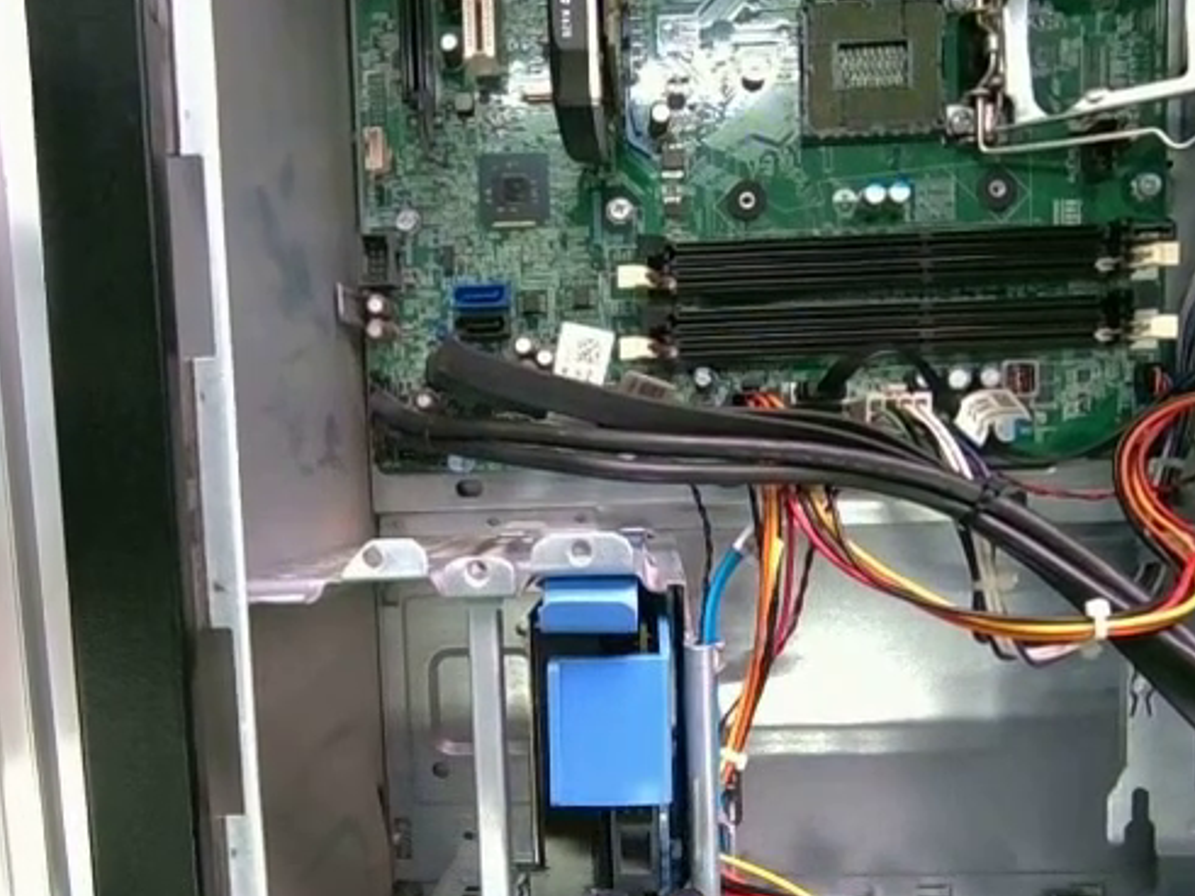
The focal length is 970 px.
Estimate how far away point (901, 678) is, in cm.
31.9
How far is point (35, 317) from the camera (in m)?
0.329
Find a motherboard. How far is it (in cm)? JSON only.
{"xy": [699, 178], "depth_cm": 29.3}
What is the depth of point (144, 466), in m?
0.151
